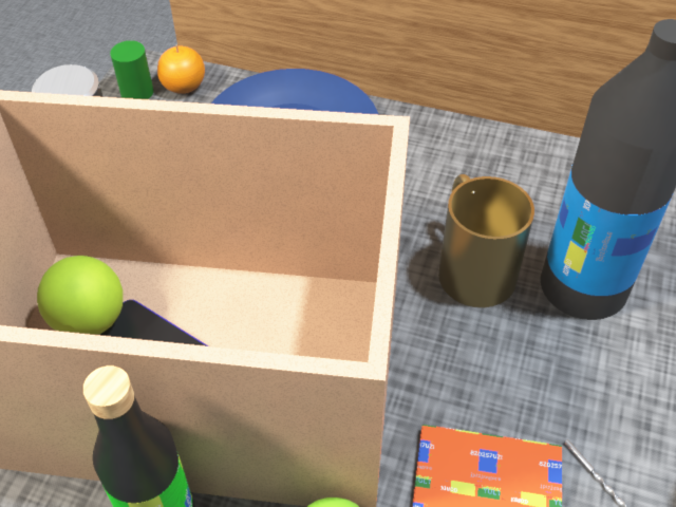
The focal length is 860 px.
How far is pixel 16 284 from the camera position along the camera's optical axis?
0.82m

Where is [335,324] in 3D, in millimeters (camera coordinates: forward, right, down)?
(857, -3, 71)

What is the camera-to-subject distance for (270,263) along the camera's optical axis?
886 millimetres

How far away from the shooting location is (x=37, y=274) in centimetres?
87.0

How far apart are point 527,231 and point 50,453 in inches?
18.58

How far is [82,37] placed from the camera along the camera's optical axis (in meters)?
2.37

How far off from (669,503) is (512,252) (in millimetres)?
253

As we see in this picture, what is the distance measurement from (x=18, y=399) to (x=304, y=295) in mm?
321

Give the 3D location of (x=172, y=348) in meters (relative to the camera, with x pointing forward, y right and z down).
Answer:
(0.581, -0.113, 0.065)

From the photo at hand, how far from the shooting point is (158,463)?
0.60 metres

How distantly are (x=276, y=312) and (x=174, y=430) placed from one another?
0.759 ft

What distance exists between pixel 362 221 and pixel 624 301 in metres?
0.27

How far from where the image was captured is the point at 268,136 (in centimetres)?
74.8

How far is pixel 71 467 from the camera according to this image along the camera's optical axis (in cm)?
73.8

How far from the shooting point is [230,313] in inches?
34.09

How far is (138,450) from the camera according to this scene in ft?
1.93

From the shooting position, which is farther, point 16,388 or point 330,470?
point 330,470

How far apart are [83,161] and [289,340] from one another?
26.3 centimetres

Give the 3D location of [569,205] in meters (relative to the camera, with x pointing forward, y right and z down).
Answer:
(0.783, 0.209, -0.043)
